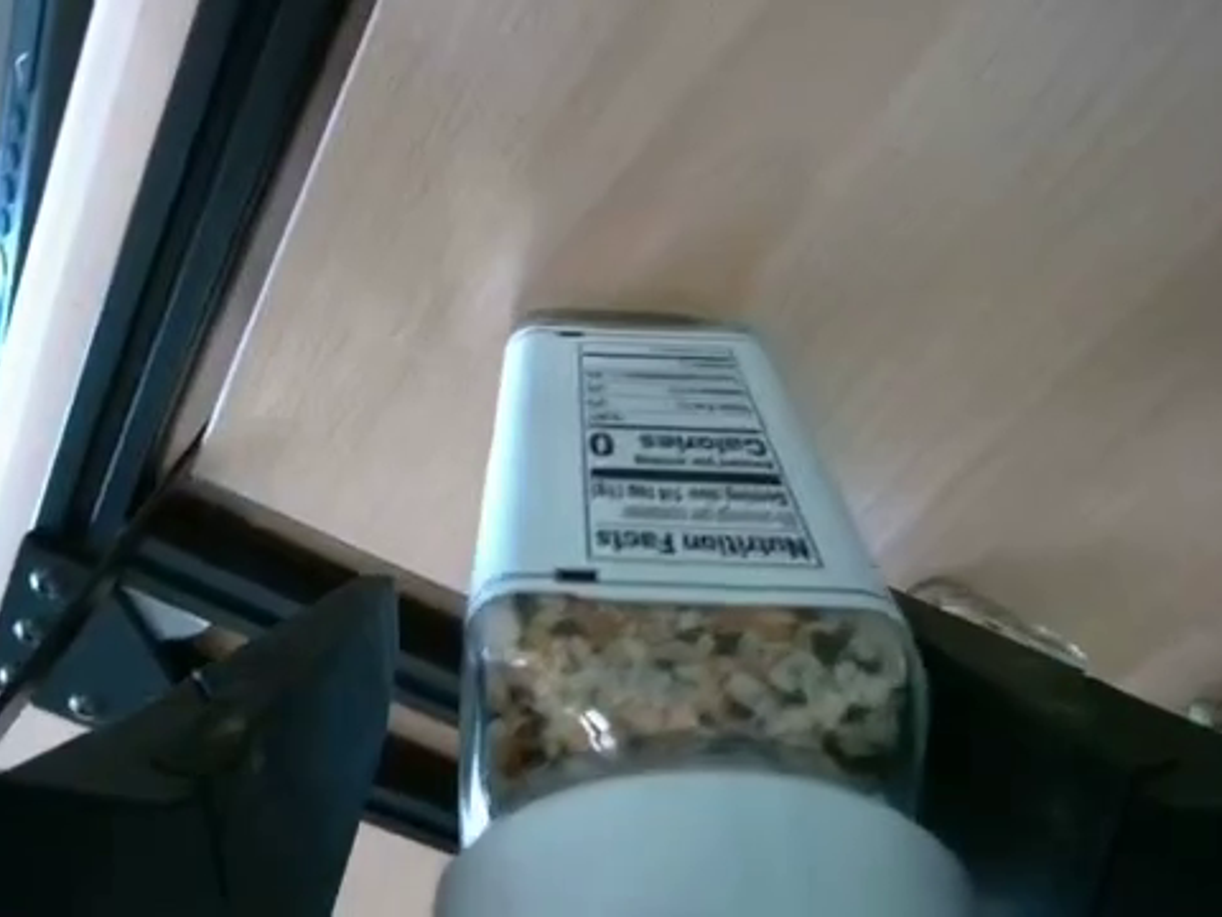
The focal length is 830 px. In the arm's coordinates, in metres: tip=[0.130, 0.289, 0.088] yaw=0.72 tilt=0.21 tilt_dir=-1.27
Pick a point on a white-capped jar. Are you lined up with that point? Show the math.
White-capped jar: at (688, 640)
Spot straight below the gripper: (606, 431)
Error right in the image: about 0.007 m
Error up in the image: about 0.022 m (as if seen from straight overhead; perspective puts the point's pixel below the landing spot)
Image right, in the arm's axes = (cos(yaw), sin(yaw)) = (cos(0.72), sin(0.72)) = (0.752, 0.659)
Image up, in the arm's axes = (-sin(yaw), cos(yaw)) = (-0.659, 0.752)
Move = error right * image right + error up * image up = 0.007 * (0.752, 0.659) + 0.022 * (-0.659, 0.752) = (-0.009, 0.021) m
Target = tip + move = (0.130, 0.289) + (-0.009, 0.021) = (0.121, 0.310) m
Distance to move = sqrt((-0.009)^2 + 0.021^2) = 0.023 m
Lined up (within 0.02 m)? 0.023 >= 0.02, so no
